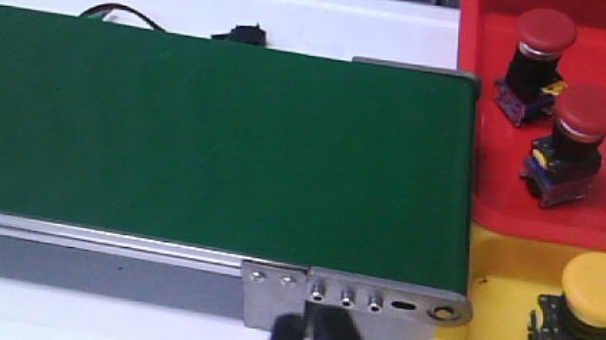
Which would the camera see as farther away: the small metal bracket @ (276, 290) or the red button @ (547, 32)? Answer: the red button
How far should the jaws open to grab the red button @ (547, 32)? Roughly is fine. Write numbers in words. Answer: four centimetres
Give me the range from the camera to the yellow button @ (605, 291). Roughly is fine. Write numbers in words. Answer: thirty-three centimetres
